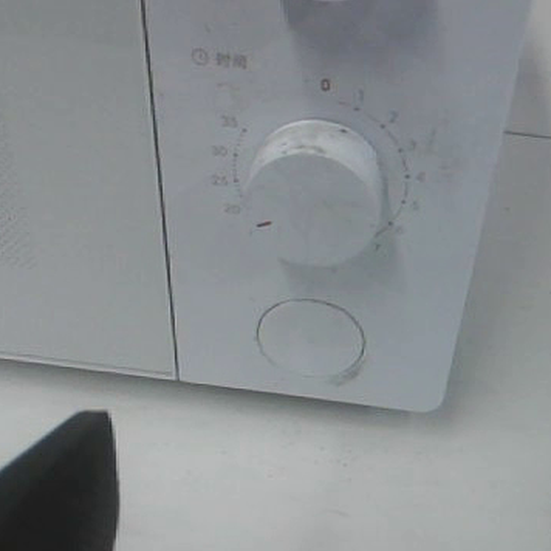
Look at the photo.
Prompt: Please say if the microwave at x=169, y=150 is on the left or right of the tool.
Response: Left

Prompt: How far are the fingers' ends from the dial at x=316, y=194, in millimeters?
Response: Roughly 93 millimeters

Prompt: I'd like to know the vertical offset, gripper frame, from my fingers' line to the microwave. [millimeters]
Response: Up: 25 millimeters

